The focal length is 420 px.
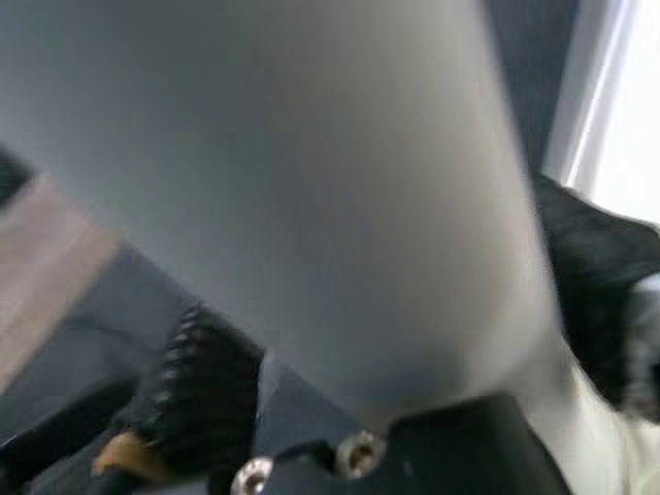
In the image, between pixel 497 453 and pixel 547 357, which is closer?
pixel 497 453

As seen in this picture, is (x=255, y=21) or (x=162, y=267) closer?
(x=255, y=21)

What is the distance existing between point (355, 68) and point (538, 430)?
0.063 meters

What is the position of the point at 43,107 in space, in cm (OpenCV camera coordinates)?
(-2.9, -1.4, 4.3)

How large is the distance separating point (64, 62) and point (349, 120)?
1.07 inches

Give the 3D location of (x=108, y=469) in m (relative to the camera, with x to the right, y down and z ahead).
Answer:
(-0.035, 0.036, 0.066)

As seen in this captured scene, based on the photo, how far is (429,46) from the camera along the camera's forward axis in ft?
0.137

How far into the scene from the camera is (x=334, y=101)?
0.039 meters

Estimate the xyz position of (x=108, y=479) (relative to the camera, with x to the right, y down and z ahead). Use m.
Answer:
(-0.035, 0.037, 0.066)

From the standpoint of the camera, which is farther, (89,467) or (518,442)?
(89,467)

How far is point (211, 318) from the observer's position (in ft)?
0.263

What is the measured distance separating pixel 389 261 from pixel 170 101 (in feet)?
0.094

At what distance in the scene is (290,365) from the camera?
6.6 cm

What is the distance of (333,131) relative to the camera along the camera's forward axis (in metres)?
0.040

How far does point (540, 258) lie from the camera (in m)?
0.065

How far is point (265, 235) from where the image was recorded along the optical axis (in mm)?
46

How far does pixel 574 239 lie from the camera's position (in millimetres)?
72

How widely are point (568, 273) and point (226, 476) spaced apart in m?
0.065

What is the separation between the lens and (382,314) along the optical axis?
53 mm

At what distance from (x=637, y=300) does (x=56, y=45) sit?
7.7cm
